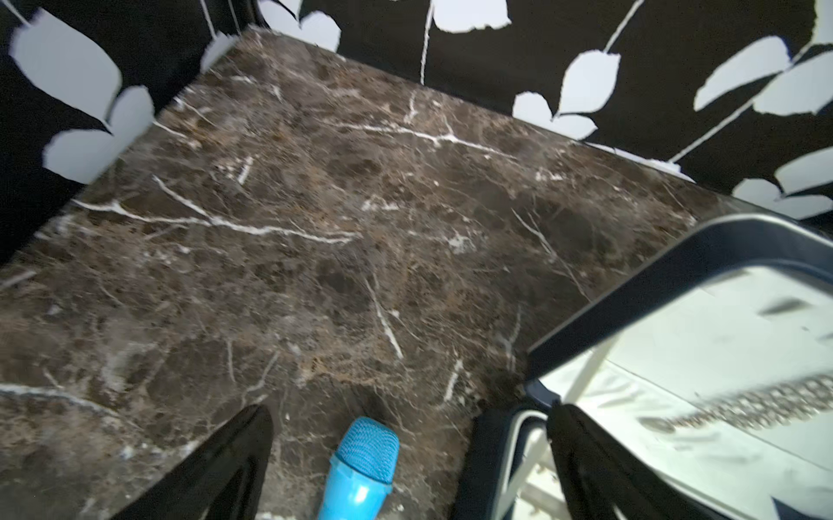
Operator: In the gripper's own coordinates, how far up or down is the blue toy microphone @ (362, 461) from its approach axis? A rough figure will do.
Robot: Move the gripper 13 cm down.
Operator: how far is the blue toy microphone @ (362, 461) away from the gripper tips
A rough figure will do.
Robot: 14 cm from the fingertips.
